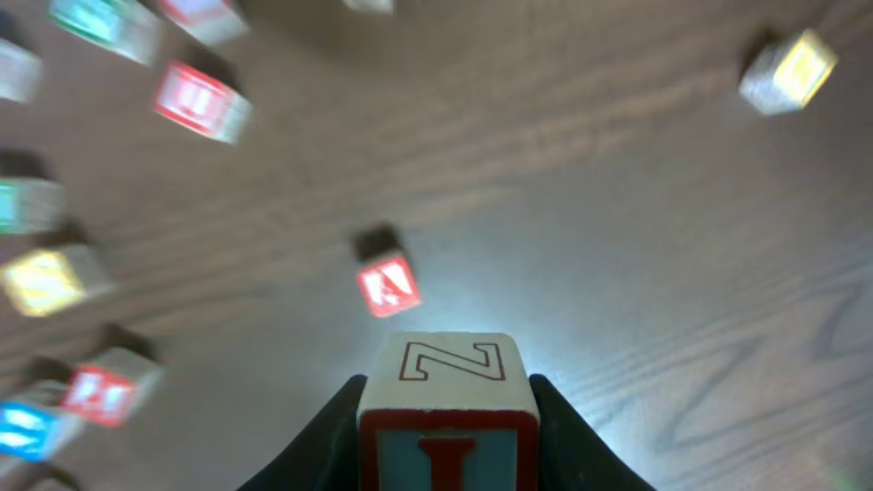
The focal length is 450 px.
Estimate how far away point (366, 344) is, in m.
0.299
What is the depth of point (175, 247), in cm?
27.8
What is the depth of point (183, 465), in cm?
29.7
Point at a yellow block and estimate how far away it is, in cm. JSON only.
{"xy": [41, 281], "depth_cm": 24.4}
